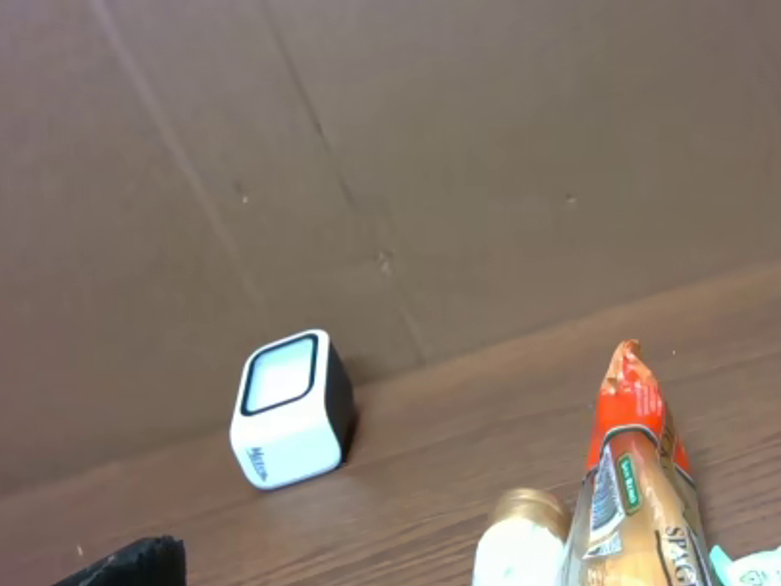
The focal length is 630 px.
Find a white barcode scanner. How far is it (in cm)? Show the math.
Location: (292, 421)
Edges: (231, 429), (351, 389)
Apparent size = √((351 - 231)² + (429 - 389)²) = 126 px
Physical size ≈ 11.3 cm
Depth = focal length × physical size / apparent size = 630 × 11.3 / 126 = 56.5 cm
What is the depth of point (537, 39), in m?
0.535
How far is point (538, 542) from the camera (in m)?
0.313
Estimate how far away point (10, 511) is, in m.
0.721
